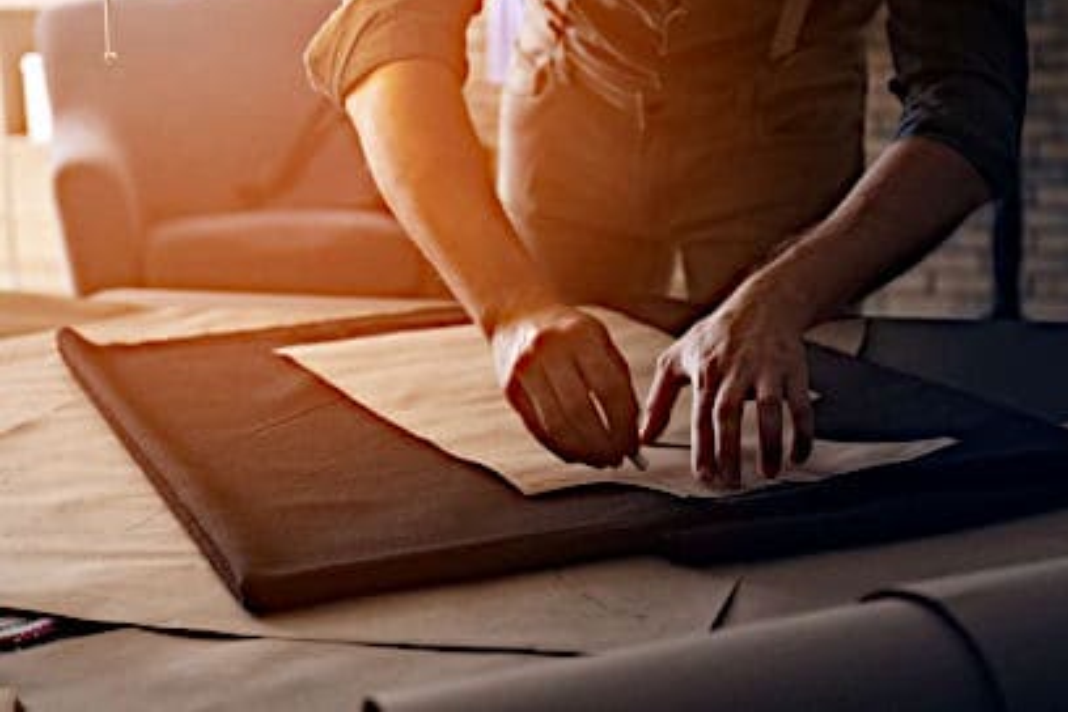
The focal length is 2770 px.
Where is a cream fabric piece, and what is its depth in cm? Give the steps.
Location: (506, 446)
Opposite edges: (281, 352), (951, 441)
Apparent size = sqrt((951 - 281)**2 + (441 - 352)**2) = 676 px
True size ~ 62.1 cm
Distance from the camera = focal length * true size / apparent size = 2770 * 62.1 / 676 = 254.5 cm
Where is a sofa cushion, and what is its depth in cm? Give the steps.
Location: (289, 255)
Opposite edges: (145, 249), (422, 257)
Apparent size = sqrt((422 - 145)**2 + (257 - 249)**2) = 277 px
True size ~ 49.0 cm
Distance from the camera = focal length * true size / apparent size = 2770 * 49.0 / 277 = 490.0 cm
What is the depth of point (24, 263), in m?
6.014
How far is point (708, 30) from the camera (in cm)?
301.5
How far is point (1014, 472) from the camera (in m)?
2.336
